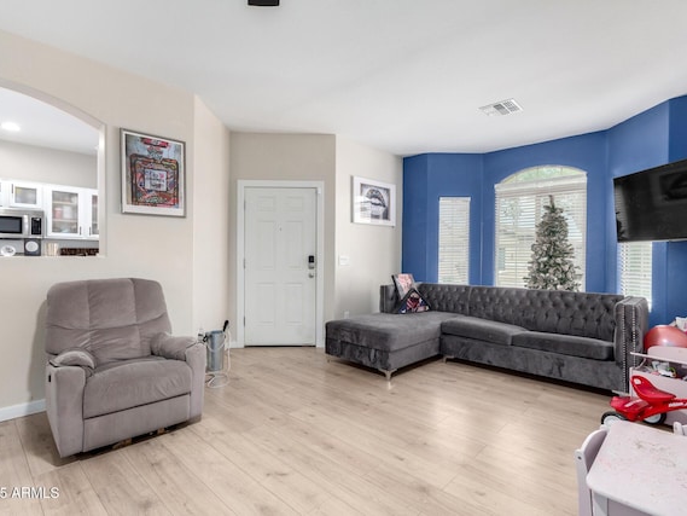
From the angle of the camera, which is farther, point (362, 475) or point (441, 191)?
point (441, 191)

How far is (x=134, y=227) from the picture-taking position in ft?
10.8

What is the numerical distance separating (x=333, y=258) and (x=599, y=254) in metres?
3.34

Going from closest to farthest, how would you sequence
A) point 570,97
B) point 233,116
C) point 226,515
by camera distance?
1. point 226,515
2. point 570,97
3. point 233,116

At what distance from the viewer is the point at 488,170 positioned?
17.9 feet

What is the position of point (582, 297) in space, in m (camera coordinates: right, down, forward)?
(2.54, 0.42, 3.74)

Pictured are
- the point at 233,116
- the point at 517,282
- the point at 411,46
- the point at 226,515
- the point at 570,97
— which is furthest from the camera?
the point at 517,282

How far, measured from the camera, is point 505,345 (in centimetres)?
370

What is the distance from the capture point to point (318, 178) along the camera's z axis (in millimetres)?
4805

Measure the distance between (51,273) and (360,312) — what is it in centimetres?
344

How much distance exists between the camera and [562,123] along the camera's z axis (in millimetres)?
4211

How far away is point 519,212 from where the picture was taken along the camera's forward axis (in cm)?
512

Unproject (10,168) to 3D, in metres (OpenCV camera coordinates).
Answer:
(-4.51, -1.21, 5.15)

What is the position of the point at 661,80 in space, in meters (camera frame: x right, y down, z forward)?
(2.81, -1.57, 3.09)

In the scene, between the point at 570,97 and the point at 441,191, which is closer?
the point at 570,97

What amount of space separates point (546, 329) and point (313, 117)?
11.7ft

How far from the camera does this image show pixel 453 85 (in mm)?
3315

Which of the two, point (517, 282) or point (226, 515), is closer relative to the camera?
point (226, 515)

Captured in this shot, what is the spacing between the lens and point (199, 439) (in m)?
2.45

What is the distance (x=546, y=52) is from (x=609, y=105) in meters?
1.54

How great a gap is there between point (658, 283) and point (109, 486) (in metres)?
4.78

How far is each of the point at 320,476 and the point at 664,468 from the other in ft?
5.21

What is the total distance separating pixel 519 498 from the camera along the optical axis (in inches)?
70.9
